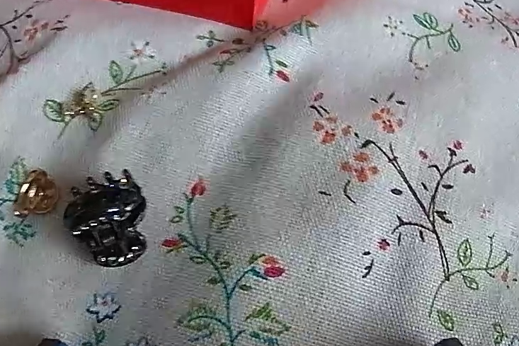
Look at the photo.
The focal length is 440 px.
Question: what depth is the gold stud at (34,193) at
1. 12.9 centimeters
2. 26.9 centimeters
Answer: 1

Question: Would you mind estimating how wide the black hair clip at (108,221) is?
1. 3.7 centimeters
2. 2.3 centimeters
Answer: 2

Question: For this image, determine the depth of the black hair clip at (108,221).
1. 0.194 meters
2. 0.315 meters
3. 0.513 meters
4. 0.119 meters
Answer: 4

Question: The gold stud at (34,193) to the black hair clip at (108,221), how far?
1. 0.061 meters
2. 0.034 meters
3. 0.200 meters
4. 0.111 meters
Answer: 2

